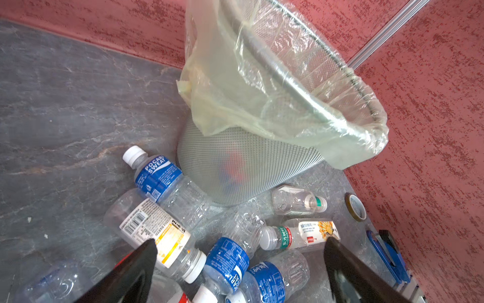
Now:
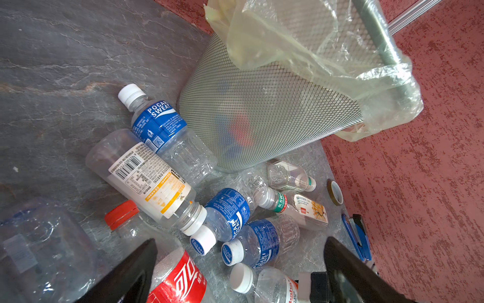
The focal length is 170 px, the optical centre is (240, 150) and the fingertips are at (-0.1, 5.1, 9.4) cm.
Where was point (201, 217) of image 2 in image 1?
[200, 264]
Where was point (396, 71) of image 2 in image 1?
[332, 126]
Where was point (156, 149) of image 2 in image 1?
[155, 199]
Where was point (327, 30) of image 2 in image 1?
[262, 102]
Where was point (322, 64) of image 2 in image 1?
[266, 128]
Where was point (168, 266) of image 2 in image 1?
out of view
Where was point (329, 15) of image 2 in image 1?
[261, 92]
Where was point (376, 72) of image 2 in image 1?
[311, 131]
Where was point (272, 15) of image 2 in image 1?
[219, 92]
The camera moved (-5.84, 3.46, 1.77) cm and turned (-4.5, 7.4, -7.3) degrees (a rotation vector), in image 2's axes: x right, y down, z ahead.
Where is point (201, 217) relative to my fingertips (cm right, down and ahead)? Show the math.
In image 1: (200, 264)
Lens distortion: small
Without the rotation = (200, 264) rotated by (4.5, -7.4, 7.3) degrees = (165, 243)
Shift in x = 165 - 201 = -36 px
Pixels from centre = 165 - 240 = -75 px
Depth = (focal length * move right - pixels from centre * move ahead) / shift = (170 * (-5.84) - (-75) * 1.77) / (-36) = (-992.8 - (-132.75)) / (-36) = -860.05 / (-36) = 23.9 cm
Right of the camera ~ -5.5 cm
Down from the camera ~ 8.8 cm
From the fingertips = (right, down, depth) - fingertips = (-5.5, 8.8, 23.9) - (-0.1, 5.1, 9.4) = (-5.4, 3.7, 14.5) cm
Between the fingers? no
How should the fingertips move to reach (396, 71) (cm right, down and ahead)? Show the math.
In image 1: (332, 126)
Lens distortion: small
Without the rotation = (332, 126) rotated by (4.5, -7.4, 7.3) degrees = (309, 124)
Shift in x = 309 - 396 = -87 px
Pixels from centre = 309 - 240 = 69 px
Depth = (focal length * move right - pixels from centre * move ahead) / shift = (170 * (-5.84) - 69 * 1.77) / (-87) = (-992.8 - 122.13) / (-87) = -1114.93 / (-87) = 12.8 cm
Right of the camera ~ 11.8 cm
Down from the camera ~ -5.6 cm
From the fingertips = (right, down, depth) - fingertips = (11.8, -5.6, 12.8) - (-0.1, 5.1, 9.4) = (11.9, -10.7, 3.4) cm
Between the fingers? no
